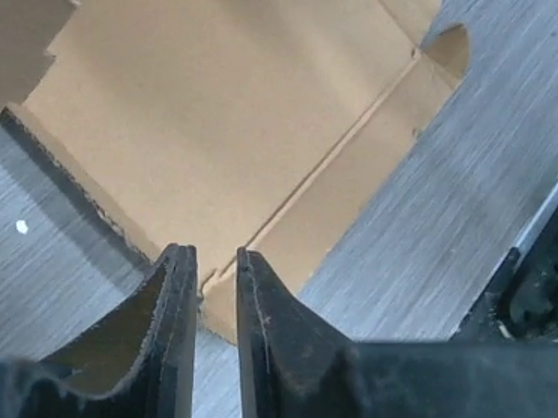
<question>Depth estimate for the surface at [495, 226], please. Give it in inches. Roughly is fine.</question>
<answer>14 inches.</answer>
<question>So how far away from us is the surface at [279, 122] in this picture in inches? Roughly is fine.</question>
<answer>11 inches.</answer>
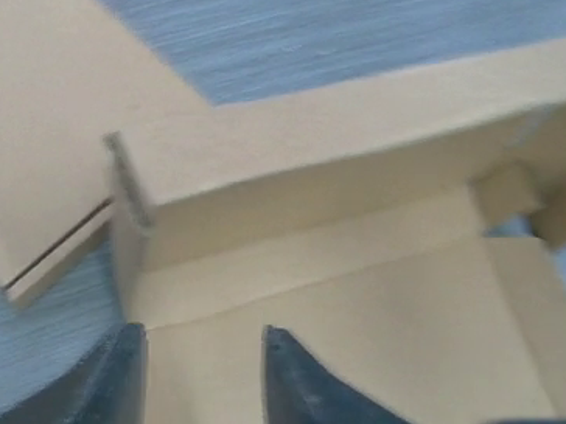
<question>Depth estimate for the surface at [33, 399], please. Give it in inches. Roughly is fine.</question>
<answer>4 inches.</answer>
<question>So how far away from us is the surface at [406, 247] in this picture in inches? Roughly is fine.</question>
<answer>13 inches.</answer>
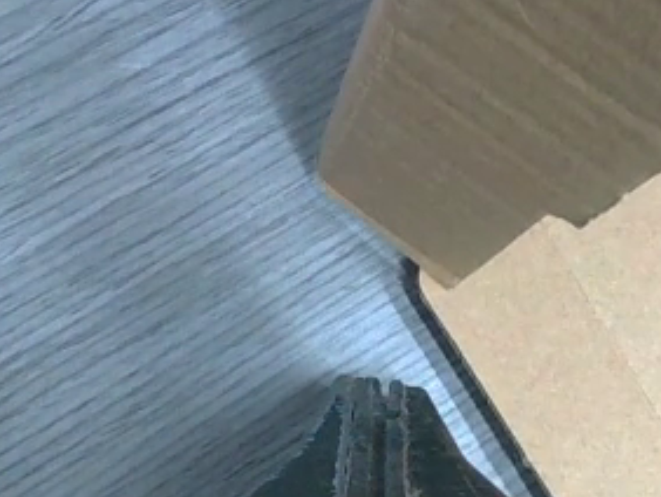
<question>Depth estimate for the surface at [390, 181], please. Give it in inches. Roughly is fine.</question>
<answer>5 inches.</answer>
<question>So how far away from us is the surface at [310, 221] in this picture in inches? Roughly is fine.</question>
<answer>6 inches.</answer>
